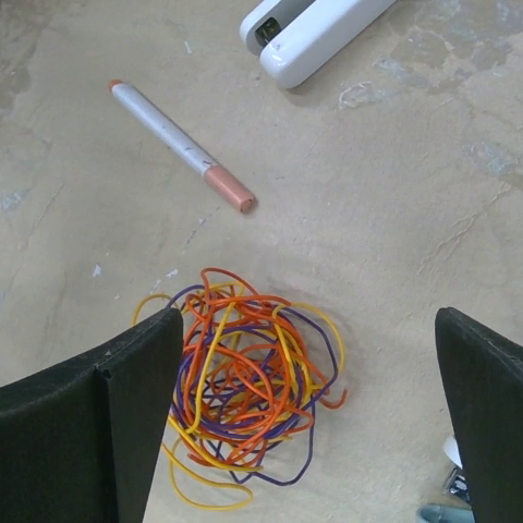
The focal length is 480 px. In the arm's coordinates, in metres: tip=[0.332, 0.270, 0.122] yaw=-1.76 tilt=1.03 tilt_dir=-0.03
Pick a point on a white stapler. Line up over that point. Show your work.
White stapler: at (295, 32)
Where the gripper would land: (365, 319)
Error right in the image ≈ -0.027 m
Error up in the image ≈ 0.148 m
Image right, in the arm's axes = (cos(yaw), sin(yaw)) = (cos(-1.76), sin(-1.76)) = (-0.188, -0.982)
Image up, in the arm's axes = (-sin(yaw), cos(yaw)) = (0.982, -0.188)
Move = error right × image right + error up × image up = -0.027 × (-0.188, -0.982) + 0.148 × (0.982, -0.188) = (0.150, -0.001) m
New position = tip + move = (0.332, 0.270) + (0.150, -0.001) = (0.482, 0.269) m
Distance to move = √(0.150² + (-0.001)²) = 0.150 m
Lined up already (within 0.02 m)? 0.150 ≥ 0.02, so no
